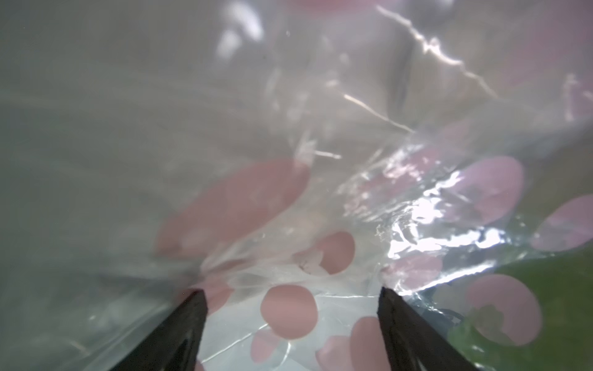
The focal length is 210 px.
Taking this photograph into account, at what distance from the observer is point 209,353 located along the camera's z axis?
0.107 metres

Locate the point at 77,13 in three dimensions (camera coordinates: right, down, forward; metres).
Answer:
(-0.050, -0.037, 0.048)

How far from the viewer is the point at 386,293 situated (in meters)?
0.090

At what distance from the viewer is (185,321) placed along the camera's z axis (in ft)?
0.258

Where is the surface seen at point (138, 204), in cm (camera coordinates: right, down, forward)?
(-5.1, 0.7, 6.8)

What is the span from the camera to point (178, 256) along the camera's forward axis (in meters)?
0.081

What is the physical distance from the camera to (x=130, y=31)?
0.177 ft

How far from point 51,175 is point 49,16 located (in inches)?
1.37

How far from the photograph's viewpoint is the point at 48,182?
0.054m

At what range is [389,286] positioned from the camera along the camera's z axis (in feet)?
0.436

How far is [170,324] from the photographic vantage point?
73 mm

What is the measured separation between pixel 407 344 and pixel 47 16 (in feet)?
0.431

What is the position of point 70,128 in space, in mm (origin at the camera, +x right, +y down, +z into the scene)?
(-57, -13, 53)

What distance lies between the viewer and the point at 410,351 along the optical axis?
0.071 meters
